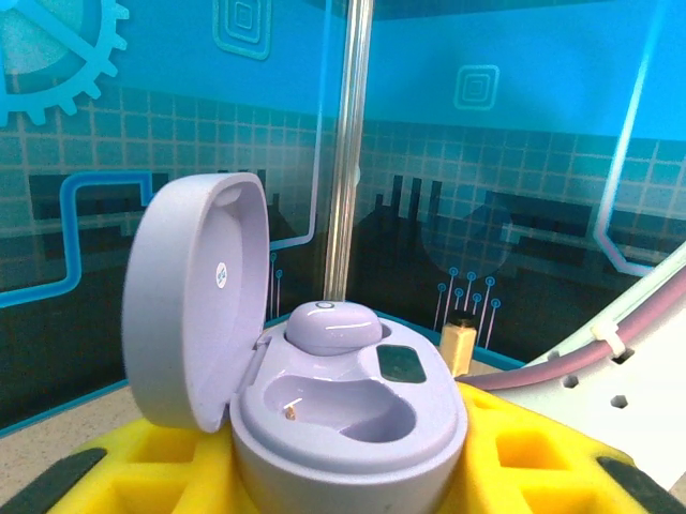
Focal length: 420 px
The image puts pixel (262,70) at a depth of seventy centimetres.
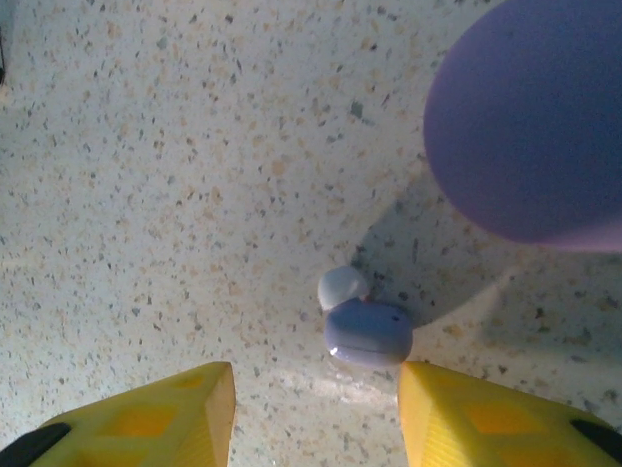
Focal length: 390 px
The image puts pixel (338,211) at a depth of ten centimetres.
